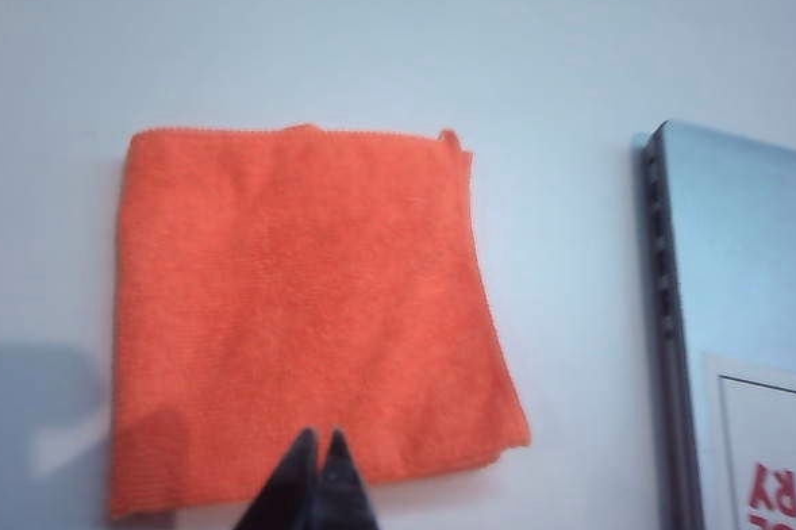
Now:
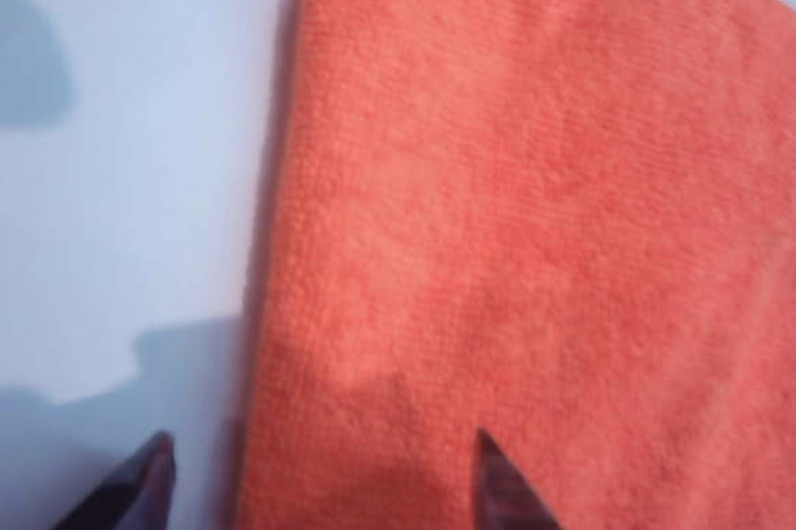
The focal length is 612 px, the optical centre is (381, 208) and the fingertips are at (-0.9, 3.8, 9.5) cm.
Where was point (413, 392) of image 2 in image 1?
[196, 388]
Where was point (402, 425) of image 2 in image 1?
[191, 406]
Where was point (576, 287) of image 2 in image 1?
[285, 313]
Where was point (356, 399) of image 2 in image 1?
[162, 398]
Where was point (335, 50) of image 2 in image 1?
[131, 235]
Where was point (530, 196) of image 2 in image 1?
[255, 274]
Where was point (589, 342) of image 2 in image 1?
[295, 339]
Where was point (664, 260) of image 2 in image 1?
[336, 285]
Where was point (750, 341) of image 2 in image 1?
[411, 316]
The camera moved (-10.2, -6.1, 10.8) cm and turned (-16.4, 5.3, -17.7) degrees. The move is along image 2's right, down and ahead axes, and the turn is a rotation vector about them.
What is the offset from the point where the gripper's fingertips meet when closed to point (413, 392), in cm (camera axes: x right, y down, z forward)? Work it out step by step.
Match in image 1: (196, 388)
Lens distortion: small
Corrected for the turn = (196, 388) rotated by (16.4, -5.3, 17.7) degrees = (119, 140)
Parallax in x = 119 − 413 = -294 px
Pixels from centre = 119 − 381 = -262 px
Depth = (focal length × move right − pixels from centre × move ahead) ÷ parallax = (612 × (-10.2) − (-262) × 10.8) ÷ (-294) = (-6242.4 − (-2829.6)) ÷ (-294) = -3412.8 ÷ (-294) = 11.6 cm
Right of the camera = (x − centre x) × depth ÷ focal length = (413 − 381) × 11.6 ÷ 612 = 0.6 cm
Down from the camera = (y − centre y) × depth ÷ focal length = (392 − 208) × 11.6 ÷ 612 = 3.5 cm
Offset = (right, down, depth) − fingertips = (0.6, 3.5, 11.6) − (-0.9, 3.8, 9.5) = (1.5, -0.3, 2.1) cm
If I closed now, would that point be between the fingertips? no
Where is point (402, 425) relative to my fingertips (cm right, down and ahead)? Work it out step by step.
Match in image 1: (191, 406)
Lens distortion: small
Corrected for the turn = (191, 406) rotated by (16.4, -5.3, 17.7) degrees = (110, 156)
Parallax in x = 110 − 402 = -292 px
Pixels from centre = 110 − 381 = -271 px
Depth = (focal length × move right − pixels from centre × move ahead) ÷ parallax = (612 × (-10.2) − (-271) × 10.8) ÷ (-292) = (-6242.4 − (-2926.8)) ÷ (-292) = -3315.6 ÷ (-292) = 11.4 cm
Right of the camera = (x − centre x) × depth ÷ focal length = (402 − 381) × 11.4 ÷ 612 = 0.4 cm
Down from the camera = (y − centre y) × depth ÷ focal length = (425 − 208) × 11.4 ÷ 612 = 4.0 cm
Offset = (right, down, depth) − fingertips = (0.4, 4.0, 11.4) − (-0.9, 3.8, 9.5) = (1.3, 0.2, 1.9) cm
If I closed now, would that point be between the fingertips? no
